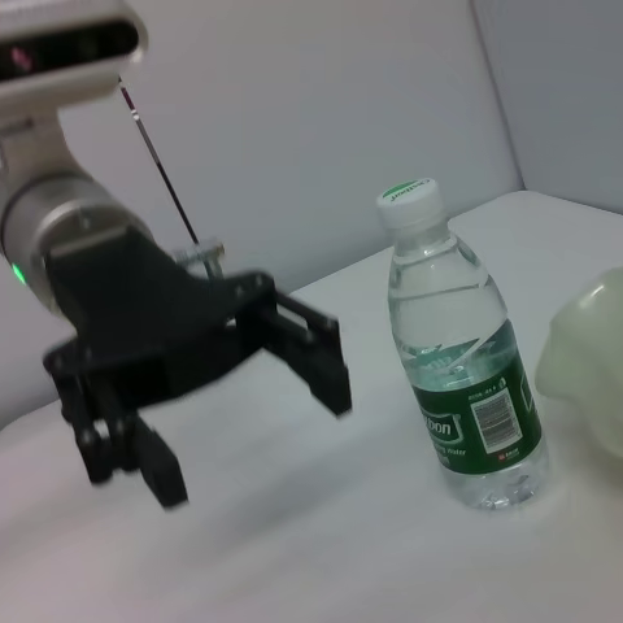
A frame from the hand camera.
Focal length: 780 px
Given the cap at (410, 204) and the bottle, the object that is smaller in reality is the cap.
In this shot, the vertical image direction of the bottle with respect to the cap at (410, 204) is down.
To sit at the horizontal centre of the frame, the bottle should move left.
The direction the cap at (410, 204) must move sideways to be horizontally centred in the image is left.
